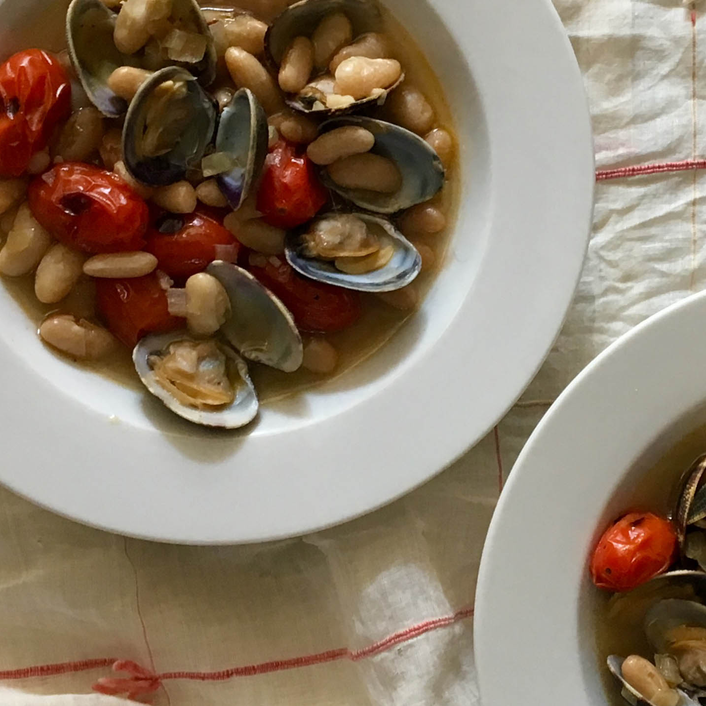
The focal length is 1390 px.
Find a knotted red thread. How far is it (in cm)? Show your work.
Location: (130, 683)
Edge pixels: (95, 683), (159, 681)
Span in the image = √((159 - 95)² + (683 - 681)²) = 64 px
True span ≈ 2.1 cm
Distance from the camera = focal length · true span / span in the image = 1390 · 2.1 / 64 = 45.6 cm
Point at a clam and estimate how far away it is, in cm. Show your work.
Location: (350, 246)
Edge pixels: (287, 242), (420, 262)
Span in the image = √((420 - 287)² + (262 - 242)²) = 134 px
True span ≈ 4.2 cm
Distance from the camera = focal length · true span / span in the image = 1390 · 4.2 / 134 = 43.6 cm
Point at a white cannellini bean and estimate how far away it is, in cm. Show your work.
Location: (76, 337)
Edge pixels: (41, 326), (113, 347)
Span in the image = √((113 - 41)² + (347 - 326)²) = 75 px
True span ≈ 2.3 cm
Distance from the camera = focal length · true span / span in the image = 1390 · 2.3 / 75 = 42.6 cm
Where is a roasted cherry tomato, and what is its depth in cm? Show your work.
Location: (89, 208)
Edge pixels: (30, 184), (145, 233)
Span in the image = √((145 - 30)² + (233 - 184)²) = 125 px
True span ≈ 3.7 cm
Distance from the camera = focal length · true span / span in the image = 1390 · 3.7 / 125 = 41.1 cm
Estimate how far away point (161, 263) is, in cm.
42.5
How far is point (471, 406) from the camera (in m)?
0.420
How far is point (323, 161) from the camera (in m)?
0.424
